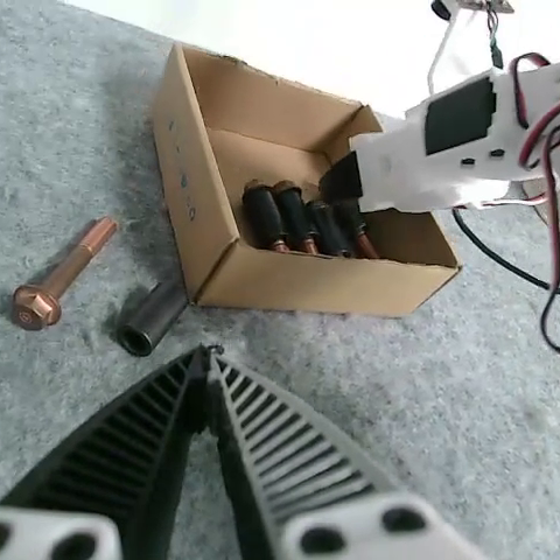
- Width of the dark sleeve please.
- around 1.9cm
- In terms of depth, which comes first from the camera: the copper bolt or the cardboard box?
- the copper bolt
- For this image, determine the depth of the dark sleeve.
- around 23.0cm
